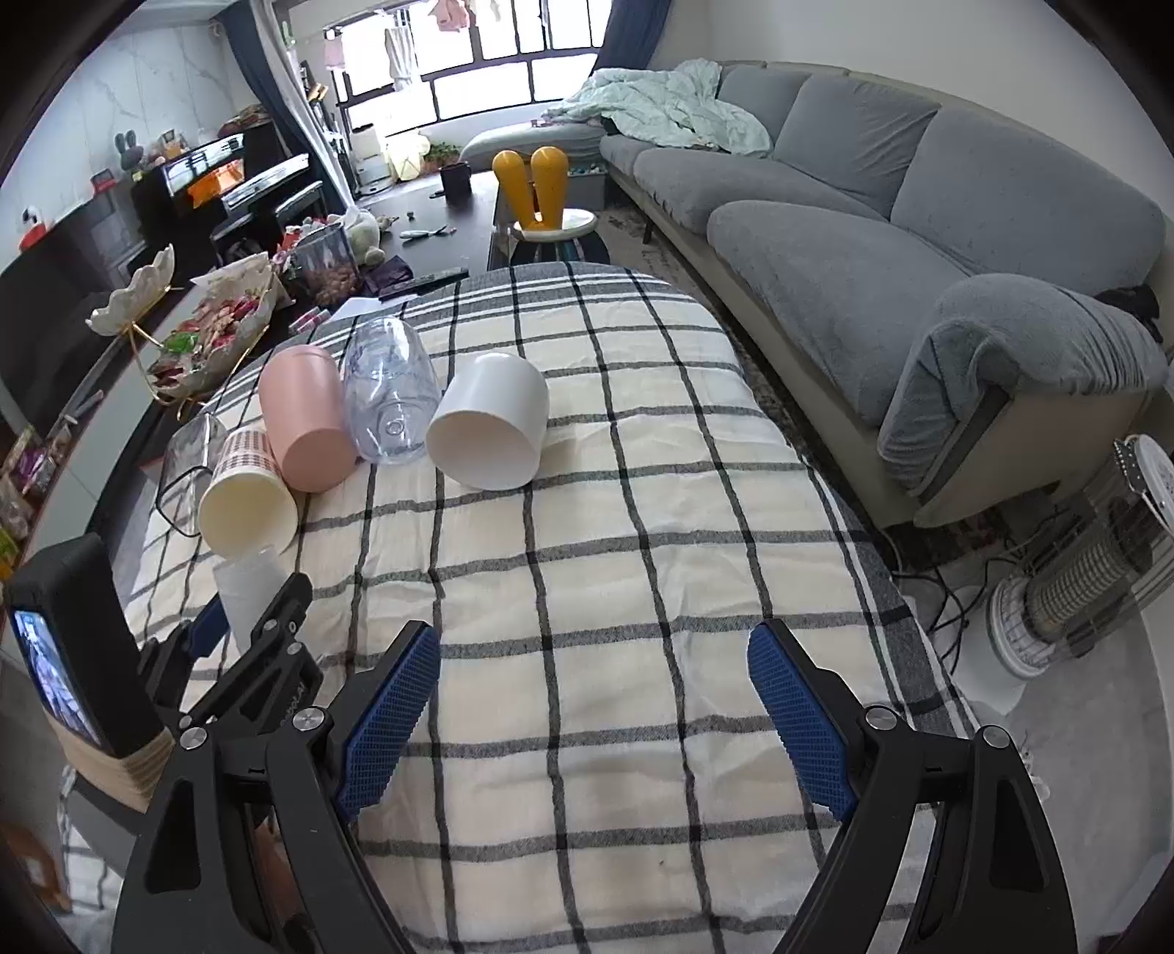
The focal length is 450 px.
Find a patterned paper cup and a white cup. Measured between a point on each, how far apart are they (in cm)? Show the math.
Patterned paper cup: pixel (246, 508), depth: about 22.9 cm
White cup: pixel (486, 432), depth: about 23.7 cm
Difference across the image: about 17.2 cm
Depth difference = 23.7 - 22.9 = 0.8 cm
Total distance = sqrt(difference across the image^2 + depth difference^2) = sqrt(17.2^2 + 0.8^2) = 17.2 cm
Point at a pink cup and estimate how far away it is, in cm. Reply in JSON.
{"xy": [299, 389], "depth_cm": 26.5}
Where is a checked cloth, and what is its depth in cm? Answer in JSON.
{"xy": [593, 787], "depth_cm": 17.4}
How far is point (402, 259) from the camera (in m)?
0.756
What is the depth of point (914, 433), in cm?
43.2
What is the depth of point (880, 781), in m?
0.055
